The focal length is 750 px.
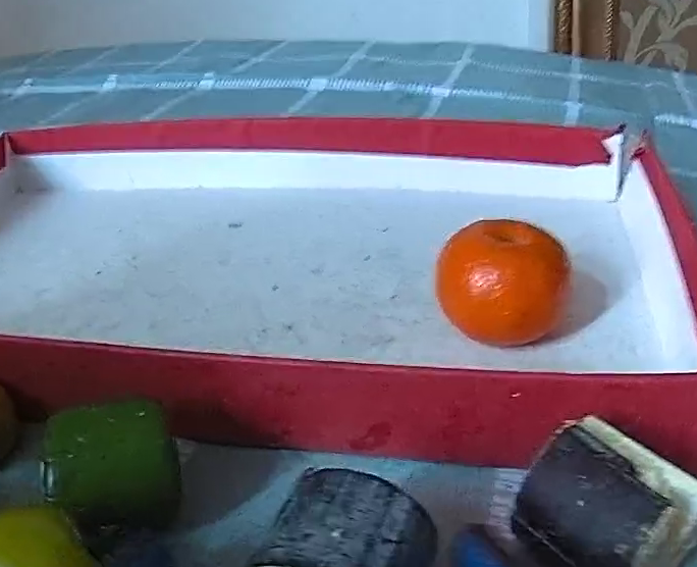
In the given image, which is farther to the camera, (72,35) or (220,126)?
(72,35)

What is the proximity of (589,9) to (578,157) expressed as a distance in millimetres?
562

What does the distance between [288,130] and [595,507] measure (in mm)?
253

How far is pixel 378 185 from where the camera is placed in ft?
1.15

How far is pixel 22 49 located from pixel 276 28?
1.128ft

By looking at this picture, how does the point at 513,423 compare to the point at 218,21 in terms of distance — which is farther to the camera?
the point at 218,21

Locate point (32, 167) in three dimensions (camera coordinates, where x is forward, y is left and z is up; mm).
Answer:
(377, 165, 64)

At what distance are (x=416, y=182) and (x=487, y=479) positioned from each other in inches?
7.28

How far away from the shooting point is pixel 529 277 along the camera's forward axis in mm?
228

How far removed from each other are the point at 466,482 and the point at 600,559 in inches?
2.21

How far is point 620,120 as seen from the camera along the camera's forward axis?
0.46 m

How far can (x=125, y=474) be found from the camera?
0.537 ft

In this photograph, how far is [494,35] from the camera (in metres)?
0.92

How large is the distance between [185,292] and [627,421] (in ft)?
0.54

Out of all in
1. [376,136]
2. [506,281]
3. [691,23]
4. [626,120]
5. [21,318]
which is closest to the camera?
[506,281]

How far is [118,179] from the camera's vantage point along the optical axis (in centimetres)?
37.2

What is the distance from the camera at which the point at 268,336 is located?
25.1cm

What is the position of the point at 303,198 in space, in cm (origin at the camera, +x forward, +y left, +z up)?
(34.3, 2.0, 3.8)

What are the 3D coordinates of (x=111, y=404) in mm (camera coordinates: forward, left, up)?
(175, 56, -28)

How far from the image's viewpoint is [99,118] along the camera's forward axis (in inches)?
19.97

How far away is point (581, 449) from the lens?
0.504 feet

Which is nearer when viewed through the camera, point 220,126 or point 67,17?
point 220,126

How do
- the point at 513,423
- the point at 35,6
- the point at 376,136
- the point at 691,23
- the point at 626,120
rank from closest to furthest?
the point at 513,423 → the point at 376,136 → the point at 626,120 → the point at 691,23 → the point at 35,6
